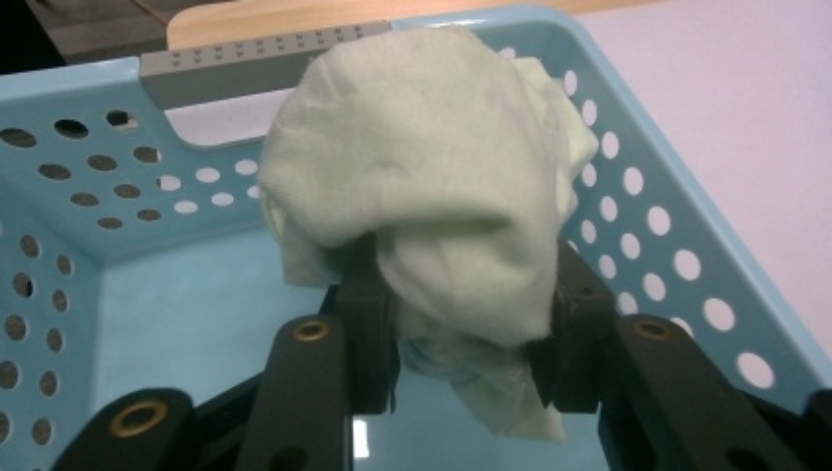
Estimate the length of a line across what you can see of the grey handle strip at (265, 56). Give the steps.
Physical size ≈ 1.7 cm
Edges: (263, 37), (270, 91)
Apparent size = √((270 - 263)² + (91 - 37)²) = 54 px
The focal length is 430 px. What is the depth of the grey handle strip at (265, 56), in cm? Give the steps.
Distance = focal length · physical size / apparent size = 430 · 1.7 / 54 = 13.5 cm
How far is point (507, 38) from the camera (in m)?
0.15
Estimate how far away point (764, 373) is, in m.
0.10
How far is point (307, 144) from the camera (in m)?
0.08
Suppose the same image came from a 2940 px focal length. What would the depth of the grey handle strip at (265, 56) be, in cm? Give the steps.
Distance = focal length · physical size / apparent size = 2940 · 1.7 / 54 = 92.6 cm
